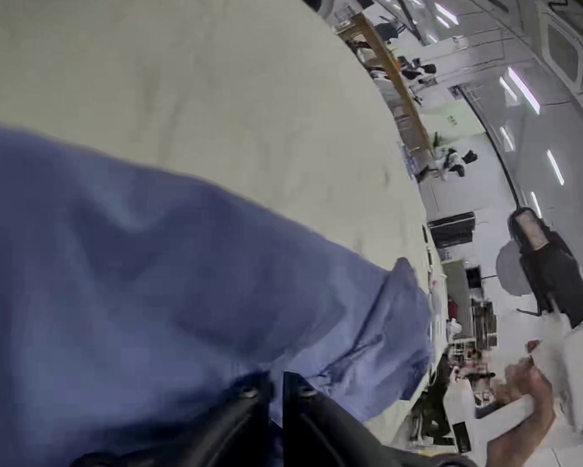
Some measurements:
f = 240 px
closer one? the spot at (108, 118) / the spot at (246, 105)
Return JSON.
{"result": "spot at (108, 118)"}
closer one? the spot at (194, 175) / the spot at (231, 76)
Return JSON.
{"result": "spot at (194, 175)"}
closer one? the spot at (192, 162) / the spot at (455, 129)
Return JSON.
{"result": "spot at (192, 162)"}
Estimate how far the spot at (192, 162) lies from the spot at (295, 209) in the physical scene. Measure in metres. A rough figure will do. Return JSON.
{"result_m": 0.08}
What depth would a depth sensor at the camera report for the spot at (295, 209)? Measure in metres. A rough figure will do. Return JSON.
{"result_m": 0.17}
